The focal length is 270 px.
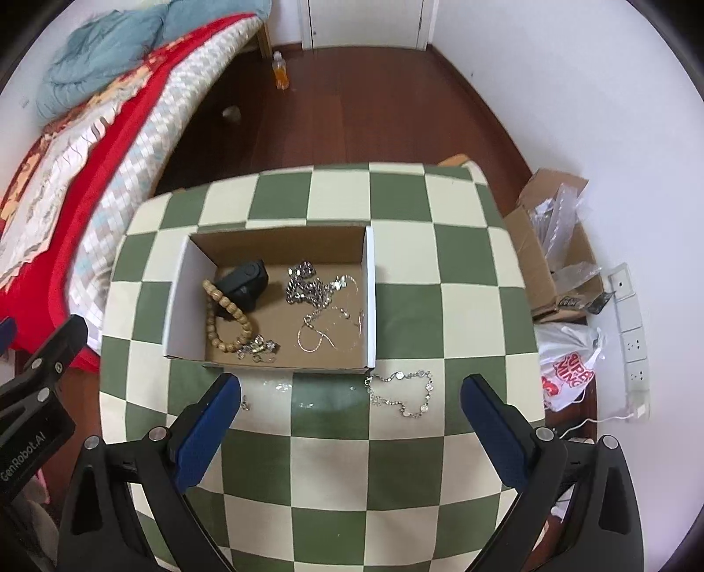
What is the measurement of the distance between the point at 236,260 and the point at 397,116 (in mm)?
1129

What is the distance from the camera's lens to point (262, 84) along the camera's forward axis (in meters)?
1.147

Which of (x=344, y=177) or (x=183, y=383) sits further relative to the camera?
(x=344, y=177)

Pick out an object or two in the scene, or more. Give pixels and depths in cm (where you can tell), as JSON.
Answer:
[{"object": "thin gold-tone chain", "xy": [320, 334]}, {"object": "orange bottle", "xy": [280, 73], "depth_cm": 102.4}, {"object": "black case", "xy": [244, 284], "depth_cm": 23.0}, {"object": "open cardboard box", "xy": [282, 236], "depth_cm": 23.9}, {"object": "silver link bracelet", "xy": [403, 390]}, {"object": "green-and-cream checkered desk", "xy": [396, 211], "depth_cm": 31.4}]

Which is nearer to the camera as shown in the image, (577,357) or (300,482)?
(300,482)

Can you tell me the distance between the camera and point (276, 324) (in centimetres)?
27.0

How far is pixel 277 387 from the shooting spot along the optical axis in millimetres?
251

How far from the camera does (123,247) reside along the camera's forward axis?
306 mm

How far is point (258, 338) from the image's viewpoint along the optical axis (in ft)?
0.869

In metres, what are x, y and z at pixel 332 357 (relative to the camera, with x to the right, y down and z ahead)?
(-0.017, 0.057, 0.261)

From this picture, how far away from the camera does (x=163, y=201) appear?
329mm

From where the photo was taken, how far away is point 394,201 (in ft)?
1.045

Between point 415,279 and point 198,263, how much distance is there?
9.07 inches

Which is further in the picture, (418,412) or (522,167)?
(522,167)

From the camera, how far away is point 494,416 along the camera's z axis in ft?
0.254

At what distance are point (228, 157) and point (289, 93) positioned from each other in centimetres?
55.5

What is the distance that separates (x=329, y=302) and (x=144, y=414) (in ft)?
0.878

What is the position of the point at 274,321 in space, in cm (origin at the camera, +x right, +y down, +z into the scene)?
(-7.8, 2.3, 27.1)
